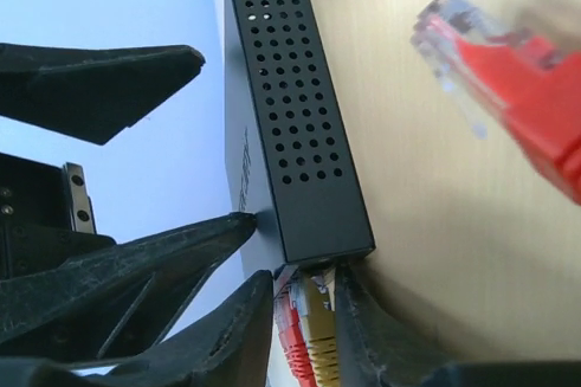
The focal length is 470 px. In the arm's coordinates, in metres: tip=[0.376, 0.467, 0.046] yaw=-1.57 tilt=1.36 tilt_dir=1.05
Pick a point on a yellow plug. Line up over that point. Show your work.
Yellow plug: pixel (317, 330)
Where the gripper would land: (303, 279)
Error right in the image ~ 0.007 m
Error up in the image ~ -0.015 m
Image right, in the arm's axes = (cos(yaw), sin(yaw)) = (cos(-1.57), sin(-1.57)) = (0.001, -1.000)
Image up, in the arm's axes = (-sin(yaw), cos(yaw)) = (1.000, 0.001)
Move = error right * image right + error up * image up = 0.007 * (0.001, -1.000) + (-0.015) * (1.000, 0.001) = (-0.015, -0.007) m
Goal = tip + move = (0.376, 0.467) + (-0.015, -0.007) = (0.361, 0.460) m
Length of the move = sqrt((-0.015)**2 + (-0.007)**2) = 0.017 m
Lined up already (within 0.02 m)? 0.017 < 0.02, so yes
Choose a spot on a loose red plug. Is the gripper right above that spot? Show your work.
Loose red plug: pixel (543, 84)
Where the gripper would land: (303, 279)
Error right in the image ~ 0.090 m
Error up in the image ~ 0.067 m
Image right, in the arm's axes = (cos(yaw), sin(yaw)) = (cos(-1.57), sin(-1.57)) = (0.001, -1.000)
Image up, in the arm's axes = (-sin(yaw), cos(yaw)) = (1.000, 0.001)
Move = error right * image right + error up * image up = 0.090 * (0.001, -1.000) + 0.067 * (1.000, 0.001) = (0.067, -0.090) m
Goal = tip + move = (0.376, 0.467) + (0.067, -0.090) = (0.443, 0.377) m
Length of the move = sqrt(0.067**2 + (-0.090)**2) = 0.112 m
Lined up (within 0.02 m)? 0.112 >= 0.02, so no
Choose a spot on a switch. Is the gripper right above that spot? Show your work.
Switch: pixel (291, 109)
Where the gripper would land: (303, 279)
Error right in the image ~ -0.008 m
Error up in the image ~ 0.052 m
Image right, in the arm's axes = (cos(yaw), sin(yaw)) = (cos(-1.57), sin(-1.57)) = (0.001, -1.000)
Image up, in the arm's axes = (-sin(yaw), cos(yaw)) = (1.000, 0.001)
Move = error right * image right + error up * image up = -0.008 * (0.001, -1.000) + 0.052 * (1.000, 0.001) = (0.052, 0.008) m
Goal = tip + move = (0.376, 0.467) + (0.052, 0.008) = (0.428, 0.475) m
Length of the move = sqrt(0.052**2 + 0.008**2) = 0.053 m
Lined up (within 0.02 m)? 0.053 >= 0.02, so no
